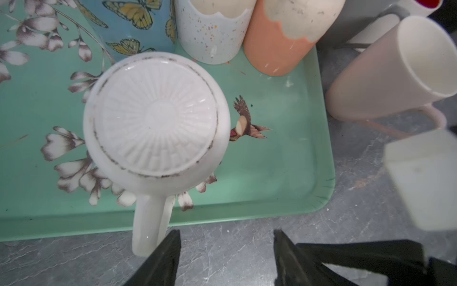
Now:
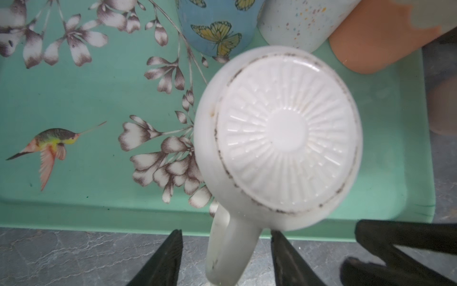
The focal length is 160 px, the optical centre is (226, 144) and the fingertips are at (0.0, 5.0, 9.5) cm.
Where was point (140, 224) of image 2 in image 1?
[64, 228]
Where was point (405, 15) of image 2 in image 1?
[279, 29]
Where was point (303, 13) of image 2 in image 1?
[202, 29]
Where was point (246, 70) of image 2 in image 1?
[110, 79]
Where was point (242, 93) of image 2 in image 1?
[113, 97]
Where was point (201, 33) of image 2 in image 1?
[116, 49]
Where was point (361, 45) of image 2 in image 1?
[263, 53]
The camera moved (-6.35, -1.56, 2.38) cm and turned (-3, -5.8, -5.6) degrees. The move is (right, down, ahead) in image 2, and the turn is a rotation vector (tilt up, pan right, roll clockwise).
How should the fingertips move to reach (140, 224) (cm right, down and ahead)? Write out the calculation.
Same point in image 1: (64, 228)
Lens distortion: small
Corrected for the turn = (64, 228) rotated by (3, 5.8, 5.6) degrees = (91, 197)
Parallax in x = 91 - 140 = -49 px
Pixels from centre = 91 - 226 = -135 px
Depth = (focal length * move right - pixels from centre * move ahead) / parallax = (160 * (-6.35) - (-135) * 2.38) / (-49) = (-1016 - (-321.3)) / (-49) = -694.7 / (-49) = 14.2 cm
Right of the camera: about -7.6 cm
Down from the camera: about 6.7 cm
From the fingertips = (right, down, depth) - fingertips = (-7.6, 6.7, 14.2) - (0.0, 5.0, 9.5) = (-7.6, 1.7, 4.7) cm
Between the fingers? no
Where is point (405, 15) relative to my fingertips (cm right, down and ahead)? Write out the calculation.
Same point in image 1: (279, 29)
Lens distortion: small
Corrected for the turn = (279, 29) rotated by (3, 5.8, 5.6) degrees = (313, 17)
Parallax in x = 313 - 405 = -92 px
Pixels from centre = 313 - 226 = 87 px
Depth = (focal length * move right - pixels from centre * move ahead) / parallax = (160 * (-6.35) - 87 * 2.38) / (-92) = (-1016 - 207.06) / (-92) = -1223.06 / (-92) = 13.3 cm
Right of the camera: about 14.9 cm
Down from the camera: about -10.1 cm
From the fingertips = (right, down, depth) - fingertips = (14.9, -10.1, 13.3) - (0.0, 5.0, 9.5) = (14.9, -15.1, 3.8) cm
Between the fingers? no
